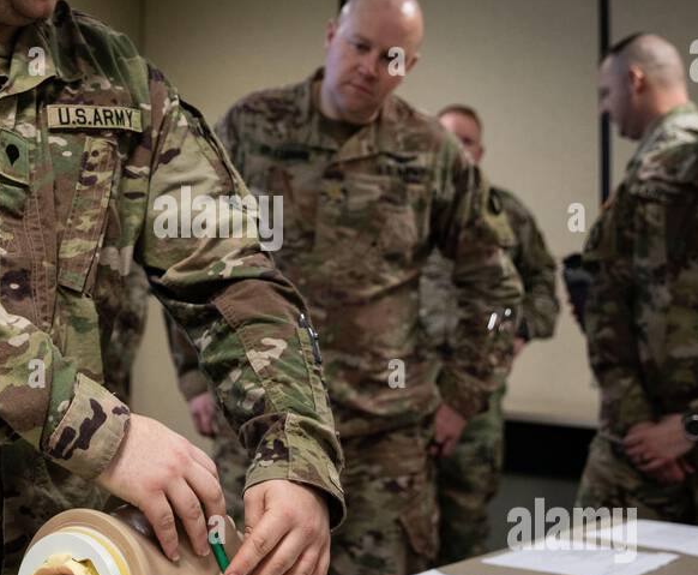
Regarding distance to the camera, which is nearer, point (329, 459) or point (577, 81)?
point (329, 459)

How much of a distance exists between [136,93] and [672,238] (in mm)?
1995

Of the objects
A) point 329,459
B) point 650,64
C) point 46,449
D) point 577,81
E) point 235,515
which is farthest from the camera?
point 577,81

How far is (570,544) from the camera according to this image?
7.69 ft

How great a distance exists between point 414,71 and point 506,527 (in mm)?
2109

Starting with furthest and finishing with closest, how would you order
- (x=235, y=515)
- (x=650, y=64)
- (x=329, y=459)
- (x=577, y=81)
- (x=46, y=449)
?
(x=577, y=81)
(x=650, y=64)
(x=235, y=515)
(x=329, y=459)
(x=46, y=449)

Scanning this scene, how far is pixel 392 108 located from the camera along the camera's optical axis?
3.19 meters

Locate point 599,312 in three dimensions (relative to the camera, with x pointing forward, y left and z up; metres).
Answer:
(3.26, -0.61, -0.06)

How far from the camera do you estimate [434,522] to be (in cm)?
316

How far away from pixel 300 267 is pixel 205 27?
12.4ft

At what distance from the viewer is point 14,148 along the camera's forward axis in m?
1.32

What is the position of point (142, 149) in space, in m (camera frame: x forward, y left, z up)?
(1.43, 0.23, 0.15)

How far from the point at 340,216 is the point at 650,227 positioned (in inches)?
29.8

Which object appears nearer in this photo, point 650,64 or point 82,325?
point 82,325

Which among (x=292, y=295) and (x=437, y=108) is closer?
(x=292, y=295)

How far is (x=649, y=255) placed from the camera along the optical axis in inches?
126

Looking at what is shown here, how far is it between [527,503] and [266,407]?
151 inches

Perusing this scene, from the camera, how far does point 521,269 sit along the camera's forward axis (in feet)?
15.3

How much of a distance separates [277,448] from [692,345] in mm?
2027

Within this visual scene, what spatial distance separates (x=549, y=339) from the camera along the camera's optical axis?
513 centimetres

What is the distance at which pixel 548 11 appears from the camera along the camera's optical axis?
5519 millimetres

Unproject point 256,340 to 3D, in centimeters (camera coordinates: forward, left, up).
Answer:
(134, 10, -5)

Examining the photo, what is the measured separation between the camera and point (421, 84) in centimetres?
587
